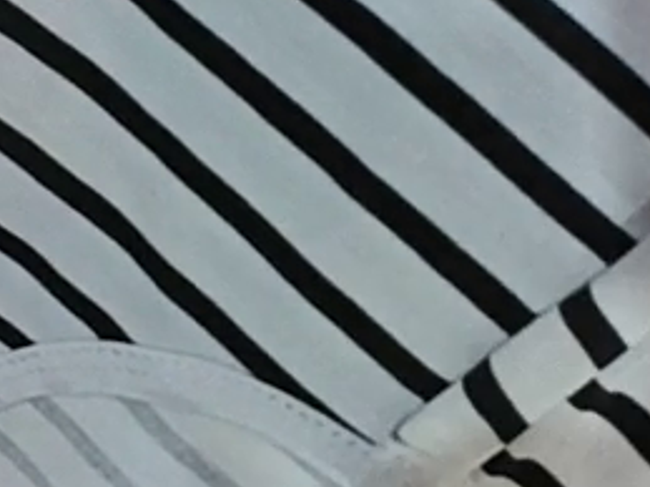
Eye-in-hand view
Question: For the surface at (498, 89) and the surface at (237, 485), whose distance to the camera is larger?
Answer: the surface at (237, 485)

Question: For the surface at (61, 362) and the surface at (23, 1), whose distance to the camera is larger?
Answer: the surface at (61, 362)

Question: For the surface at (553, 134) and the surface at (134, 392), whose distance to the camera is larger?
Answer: the surface at (134, 392)

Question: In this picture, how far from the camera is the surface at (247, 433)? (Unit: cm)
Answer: 15.2 centimetres

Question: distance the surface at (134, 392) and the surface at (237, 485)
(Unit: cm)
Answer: 2.6 centimetres

